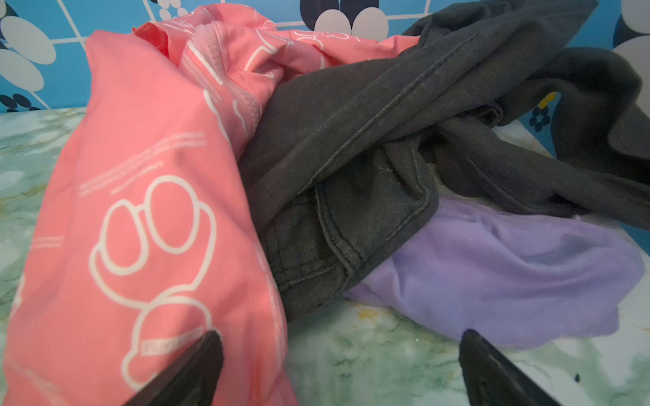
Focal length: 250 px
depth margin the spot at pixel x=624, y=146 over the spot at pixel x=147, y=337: 0.079 meters
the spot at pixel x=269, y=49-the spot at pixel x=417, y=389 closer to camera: the spot at pixel x=417, y=389
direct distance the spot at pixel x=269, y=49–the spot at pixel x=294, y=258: 0.147 meters
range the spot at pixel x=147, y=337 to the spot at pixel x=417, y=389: 0.139 meters
